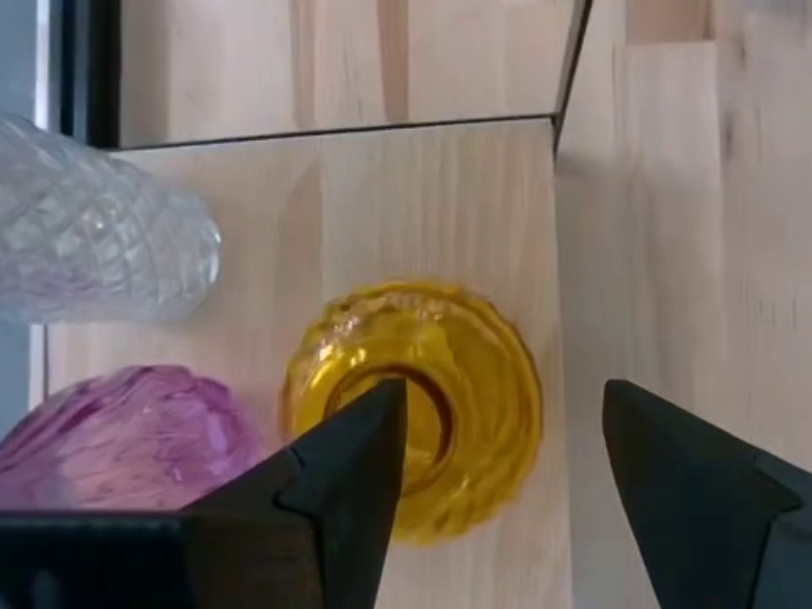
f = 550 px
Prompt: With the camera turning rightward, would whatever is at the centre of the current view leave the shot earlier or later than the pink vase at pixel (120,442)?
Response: later

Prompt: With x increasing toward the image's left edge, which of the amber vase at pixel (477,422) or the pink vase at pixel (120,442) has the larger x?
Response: the pink vase

